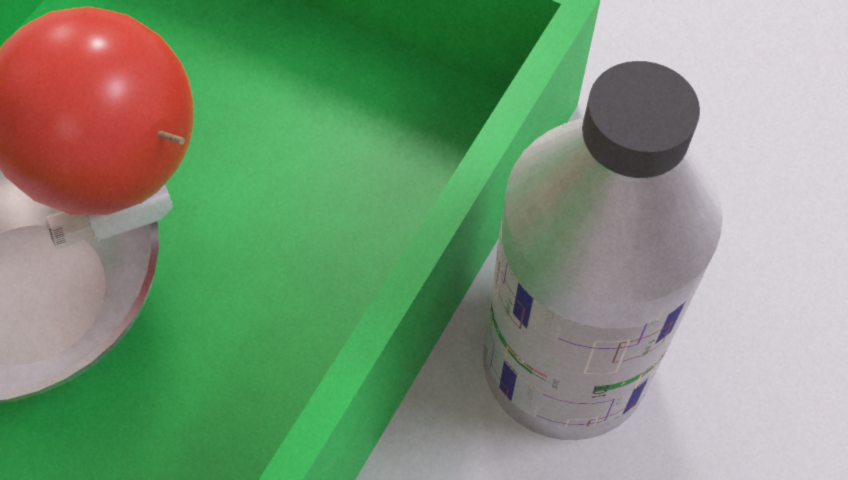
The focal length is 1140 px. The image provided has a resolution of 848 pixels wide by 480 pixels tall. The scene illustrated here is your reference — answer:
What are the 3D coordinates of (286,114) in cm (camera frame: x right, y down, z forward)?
(-6.2, -5.6, 51.3)

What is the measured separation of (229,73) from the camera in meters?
0.524

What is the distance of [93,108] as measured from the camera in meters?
0.375

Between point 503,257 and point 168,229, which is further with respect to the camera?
point 168,229

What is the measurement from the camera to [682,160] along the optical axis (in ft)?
1.063

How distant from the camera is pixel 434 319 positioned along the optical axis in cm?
43.7

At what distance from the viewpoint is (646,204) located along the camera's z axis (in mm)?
320

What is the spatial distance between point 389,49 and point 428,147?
0.057 m

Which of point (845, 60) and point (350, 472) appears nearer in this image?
point (350, 472)

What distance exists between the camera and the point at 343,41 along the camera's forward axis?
1.750ft

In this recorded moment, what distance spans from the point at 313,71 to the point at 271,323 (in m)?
0.128

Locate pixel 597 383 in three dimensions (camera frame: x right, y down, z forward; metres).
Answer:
(0.060, 0.049, 0.391)

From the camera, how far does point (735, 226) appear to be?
491 millimetres

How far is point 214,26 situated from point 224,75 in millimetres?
29

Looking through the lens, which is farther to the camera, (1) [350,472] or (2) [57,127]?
(1) [350,472]

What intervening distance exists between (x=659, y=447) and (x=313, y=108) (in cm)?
21.2

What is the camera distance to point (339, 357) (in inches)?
14.89
